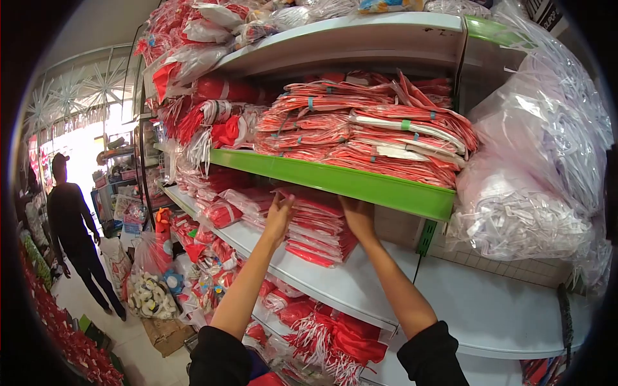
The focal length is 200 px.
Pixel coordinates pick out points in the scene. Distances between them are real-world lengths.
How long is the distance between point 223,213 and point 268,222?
32.9cm

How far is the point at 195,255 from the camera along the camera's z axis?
1003 millimetres

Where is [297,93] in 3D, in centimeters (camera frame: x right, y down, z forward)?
(-4.0, -21.0, 37.2)

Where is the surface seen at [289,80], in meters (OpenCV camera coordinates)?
(-0.118, -0.490, 0.742)

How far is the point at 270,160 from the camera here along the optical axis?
0.401 meters

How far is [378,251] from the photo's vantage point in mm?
355

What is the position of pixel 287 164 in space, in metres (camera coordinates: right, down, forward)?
(-0.056, -0.058, 0.376)

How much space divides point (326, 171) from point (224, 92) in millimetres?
472

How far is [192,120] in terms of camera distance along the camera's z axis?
48.5cm

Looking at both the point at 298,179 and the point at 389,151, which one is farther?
the point at 298,179

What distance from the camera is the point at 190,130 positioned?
0.471 metres

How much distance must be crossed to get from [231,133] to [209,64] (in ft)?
0.742

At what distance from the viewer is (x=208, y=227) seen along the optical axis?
627 mm

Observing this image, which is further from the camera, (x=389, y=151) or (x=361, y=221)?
(x=361, y=221)

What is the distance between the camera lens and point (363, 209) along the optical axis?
0.421 m

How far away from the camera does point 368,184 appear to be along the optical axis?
29.5cm

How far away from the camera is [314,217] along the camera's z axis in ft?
1.796

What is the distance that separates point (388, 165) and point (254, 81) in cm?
58.4

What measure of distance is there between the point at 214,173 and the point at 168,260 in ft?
3.533

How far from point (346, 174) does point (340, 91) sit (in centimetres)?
17.5
